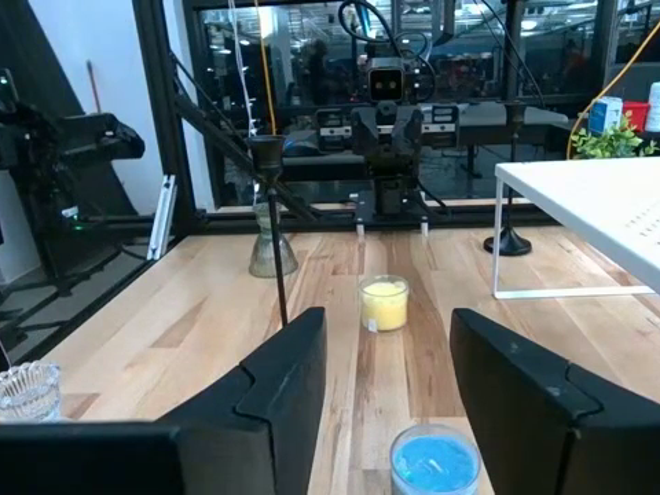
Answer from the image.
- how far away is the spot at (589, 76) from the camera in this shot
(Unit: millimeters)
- Estimated at 2410 millimetres.
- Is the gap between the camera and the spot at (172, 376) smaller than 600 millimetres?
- yes
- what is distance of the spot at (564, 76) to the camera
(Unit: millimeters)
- 2459 millimetres or so.
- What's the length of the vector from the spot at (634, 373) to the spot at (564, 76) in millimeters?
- That's roughly 2591 millimetres.
